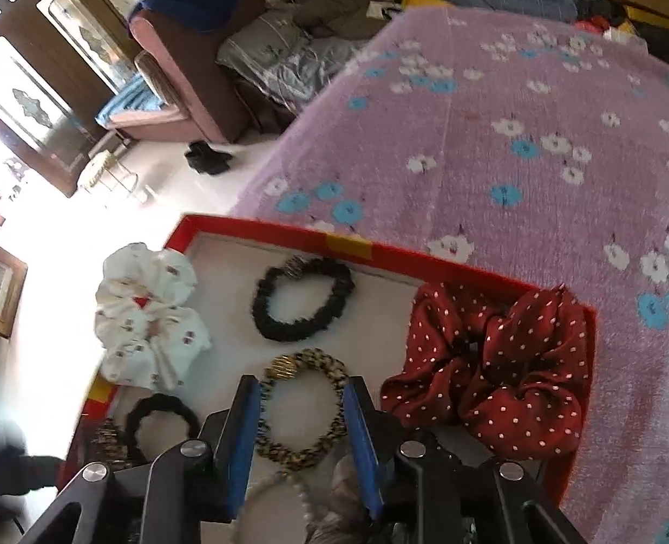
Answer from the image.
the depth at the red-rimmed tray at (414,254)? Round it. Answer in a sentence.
The range from the camera to the red-rimmed tray at (414,254) is 16 cm.
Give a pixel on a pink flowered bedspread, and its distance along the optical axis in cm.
(549,152), 21 cm
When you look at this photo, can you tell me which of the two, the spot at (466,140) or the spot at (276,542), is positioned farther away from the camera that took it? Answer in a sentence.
Between the spot at (466,140) and the spot at (276,542), the greater distance from the camera belongs to the spot at (466,140).
